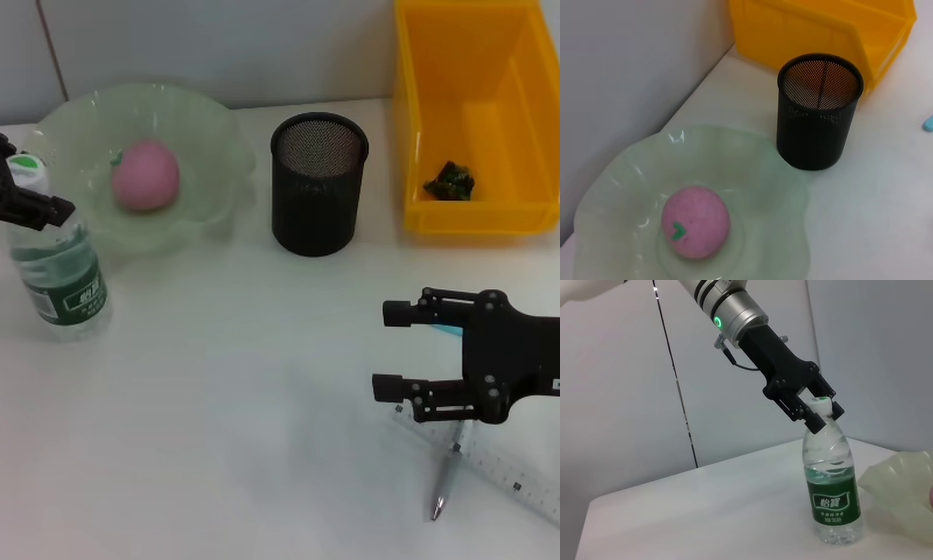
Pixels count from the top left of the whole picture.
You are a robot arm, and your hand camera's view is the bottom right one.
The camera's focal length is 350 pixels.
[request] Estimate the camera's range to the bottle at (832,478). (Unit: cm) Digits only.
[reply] 41.7
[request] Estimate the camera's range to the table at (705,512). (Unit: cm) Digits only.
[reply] 59.3
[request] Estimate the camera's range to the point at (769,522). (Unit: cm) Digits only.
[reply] 52.1
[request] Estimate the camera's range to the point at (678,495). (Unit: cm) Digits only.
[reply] 69.4
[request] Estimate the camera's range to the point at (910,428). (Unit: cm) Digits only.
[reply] 66.2
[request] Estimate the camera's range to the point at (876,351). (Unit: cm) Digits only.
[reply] 69.7
